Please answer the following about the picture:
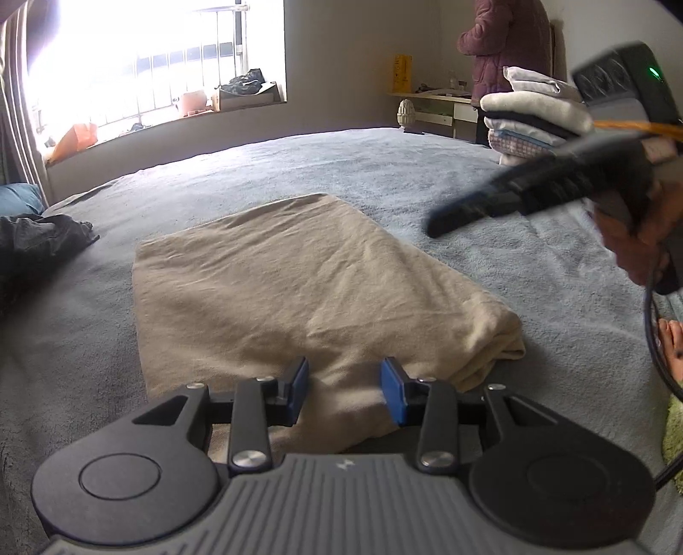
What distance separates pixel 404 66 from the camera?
5.506ft

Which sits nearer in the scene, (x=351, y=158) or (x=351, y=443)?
(x=351, y=443)

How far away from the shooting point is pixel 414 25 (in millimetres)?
1586

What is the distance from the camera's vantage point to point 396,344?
17.0cm

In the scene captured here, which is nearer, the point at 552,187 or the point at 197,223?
the point at 552,187

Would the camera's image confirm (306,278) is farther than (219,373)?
Yes

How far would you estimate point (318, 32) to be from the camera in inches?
54.90

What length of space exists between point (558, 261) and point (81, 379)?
0.476m

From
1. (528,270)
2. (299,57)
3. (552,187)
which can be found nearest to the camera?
(552,187)

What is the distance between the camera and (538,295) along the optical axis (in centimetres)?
26.1

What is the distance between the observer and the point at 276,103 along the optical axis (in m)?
1.547

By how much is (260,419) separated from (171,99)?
239.9 cm

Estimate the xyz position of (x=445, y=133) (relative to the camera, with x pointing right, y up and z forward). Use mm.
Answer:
(574, 925, 1605)

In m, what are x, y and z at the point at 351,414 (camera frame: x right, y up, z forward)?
(0.002, -0.055, 0.139)

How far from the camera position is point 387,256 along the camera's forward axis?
9.22 inches

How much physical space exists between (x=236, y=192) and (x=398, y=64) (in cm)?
189.0

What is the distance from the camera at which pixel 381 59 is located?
1644 mm

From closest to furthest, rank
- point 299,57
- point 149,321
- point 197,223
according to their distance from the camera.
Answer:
point 149,321 < point 197,223 < point 299,57

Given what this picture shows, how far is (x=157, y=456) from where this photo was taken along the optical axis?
2.13 inches

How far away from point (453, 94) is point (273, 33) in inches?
45.55

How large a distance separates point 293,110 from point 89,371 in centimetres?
180.3

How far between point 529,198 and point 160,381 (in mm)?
203

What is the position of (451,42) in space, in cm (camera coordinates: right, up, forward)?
(75.3, 180.1, 165.2)
